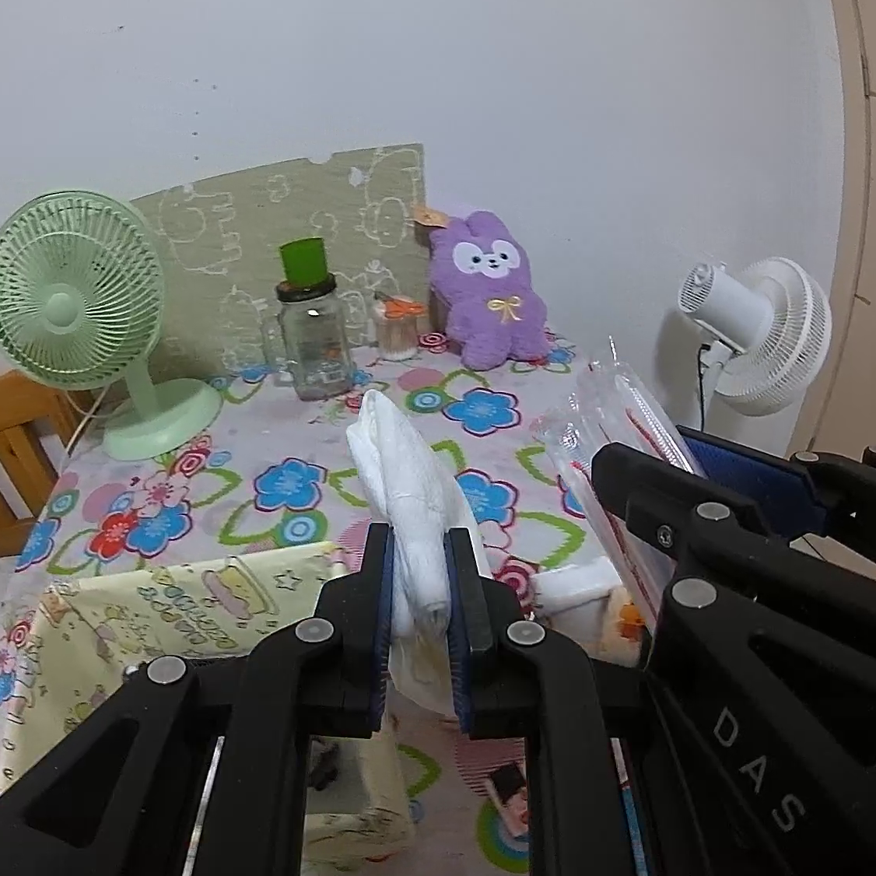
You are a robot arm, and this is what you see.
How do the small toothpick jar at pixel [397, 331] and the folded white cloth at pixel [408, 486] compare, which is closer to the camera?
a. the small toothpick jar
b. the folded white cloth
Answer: b.
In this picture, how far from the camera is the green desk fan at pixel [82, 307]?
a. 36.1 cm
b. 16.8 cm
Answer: a.
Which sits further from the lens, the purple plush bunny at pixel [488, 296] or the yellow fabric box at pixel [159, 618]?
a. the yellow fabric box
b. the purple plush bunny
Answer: b.
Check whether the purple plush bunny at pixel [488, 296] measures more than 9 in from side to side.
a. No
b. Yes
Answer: a.
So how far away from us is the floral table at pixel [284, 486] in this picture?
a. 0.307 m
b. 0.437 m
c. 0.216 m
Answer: b.
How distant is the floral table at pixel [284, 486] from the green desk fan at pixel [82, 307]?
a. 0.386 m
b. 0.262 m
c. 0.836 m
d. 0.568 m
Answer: b.
